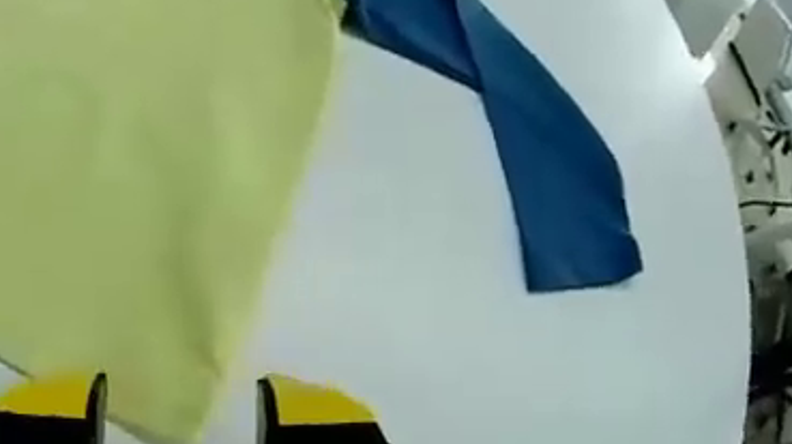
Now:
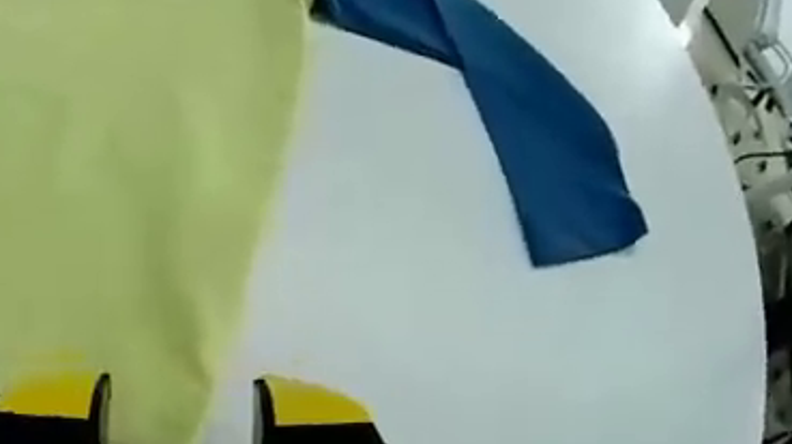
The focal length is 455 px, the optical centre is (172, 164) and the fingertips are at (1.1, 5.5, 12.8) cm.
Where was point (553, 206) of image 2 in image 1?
[557, 234]
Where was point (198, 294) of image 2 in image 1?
[216, 293]
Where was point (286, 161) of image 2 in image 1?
[307, 169]
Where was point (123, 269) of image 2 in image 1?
[147, 263]
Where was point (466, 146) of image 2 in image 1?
[479, 169]
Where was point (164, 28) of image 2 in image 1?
[198, 28]
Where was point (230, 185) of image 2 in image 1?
[254, 188]
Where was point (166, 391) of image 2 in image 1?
[180, 381]
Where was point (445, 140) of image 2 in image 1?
[459, 161]
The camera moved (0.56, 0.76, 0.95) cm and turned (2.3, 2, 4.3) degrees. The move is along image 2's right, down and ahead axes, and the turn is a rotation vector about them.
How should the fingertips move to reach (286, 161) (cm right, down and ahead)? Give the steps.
In image 1: (307, 169)
Lens distortion: small
With the camera's turn undone = (307, 169) rotated by (-2.3, -2, -4.3) degrees = (291, 178)
Parallax in y = 178 - 161 = 17 px
Pixels from centre = 178 - 164 = 14 px
Depth = (focal length * move down - pixels from centre * move ahead) / parallax = (455 * 0.76 - 14 * 0.95) / 17 = (345.8 - 13.3) / 17 = 332.5 / 17 = 19.6 cm
Right of the camera = (x - centre x) * depth / focal length = (286 - 172) * 19.6 / 455 = 4.9 cm
Down from the camera = (y - centre y) * depth / focal length = (161 - 164) * 19.6 / 455 = -0.1 cm
From the fingertips = (right, down, depth) - fingertips = (4.9, -0.1, 19.6) - (1.1, 5.5, 12.8) = (3.8, -5.6, 6.8) cm
Would closing now pinch that exact spot? no
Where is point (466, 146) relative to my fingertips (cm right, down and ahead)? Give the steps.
In image 1: (479, 169)
Lens distortion: large, but it mostly cancels out here
With the camera's turn undone = (479, 169) rotated by (-2.3, -2, -4.3) degrees = (457, 165)
Parallax in y = 165 - 146 = 19 px
Pixels from centre = 165 - 164 = 1 px
Depth = (focal length * move down - pixels from centre * move ahead) / parallax = (455 * 0.76 - 1 * 0.95) / 19 = (345.8 - 0.95) / 19 = 344.85 / 19 = 18.2 cm
Right of the camera: about 13.9 cm
Down from the camera: about -0.9 cm
From the fingertips = (right, down, depth) - fingertips = (13.9, -0.9, 18.2) - (1.1, 5.5, 12.8) = (12.8, -6.4, 5.4) cm
Would closing now pinch that exact spot? no
